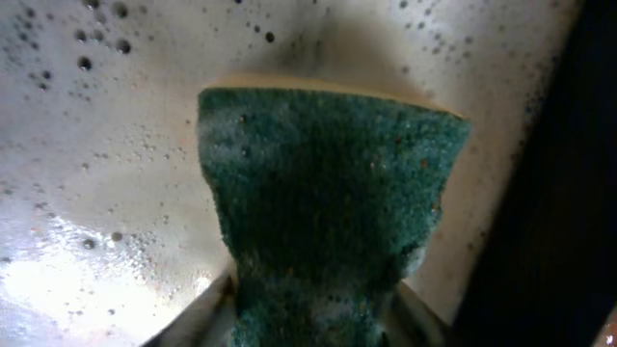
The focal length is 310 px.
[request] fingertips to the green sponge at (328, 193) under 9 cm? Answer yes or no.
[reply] yes
